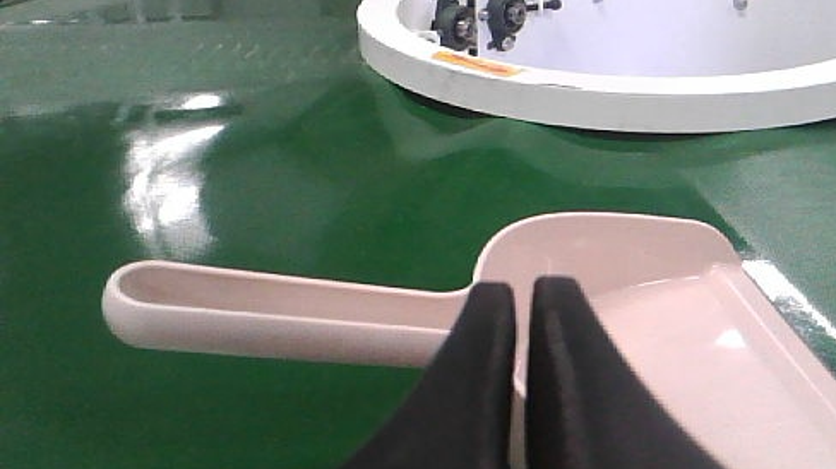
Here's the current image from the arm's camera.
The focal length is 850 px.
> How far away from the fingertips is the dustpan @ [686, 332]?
29.9 cm.
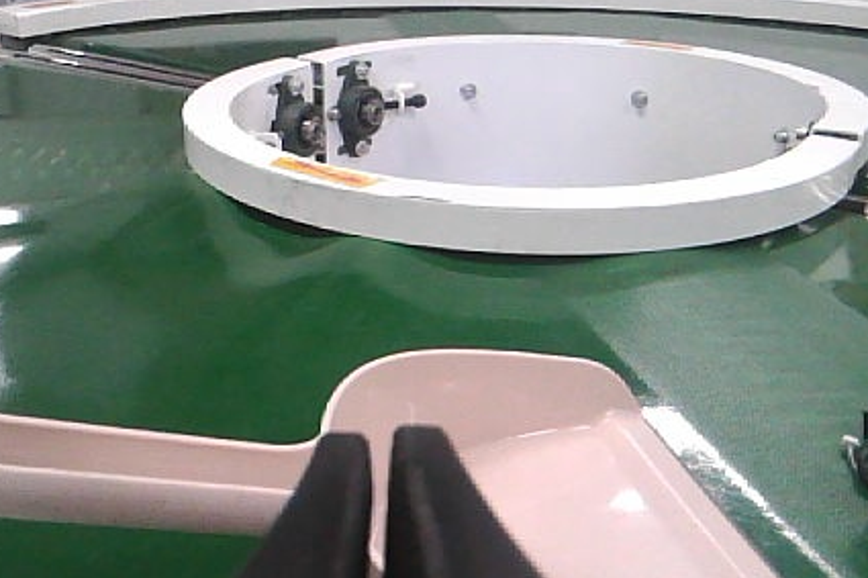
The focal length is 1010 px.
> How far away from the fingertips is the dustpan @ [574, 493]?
29.8 cm.
